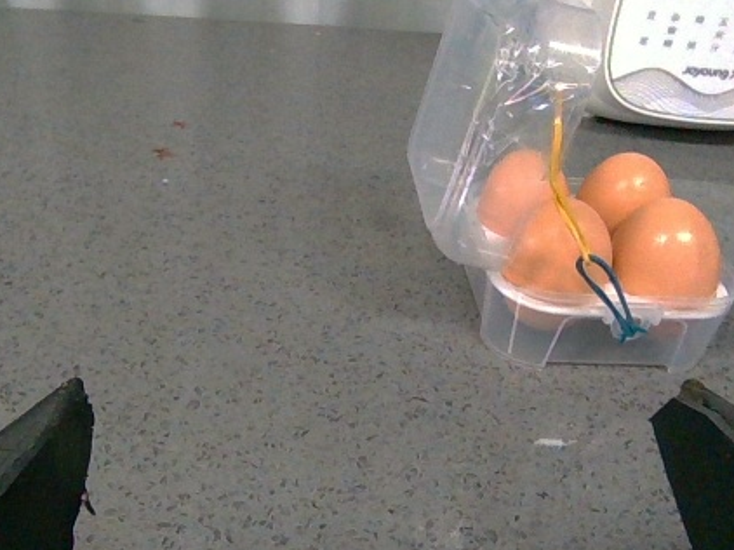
The gap between the jaw tips and the egg @ (667, 244) is about 0.203 m.
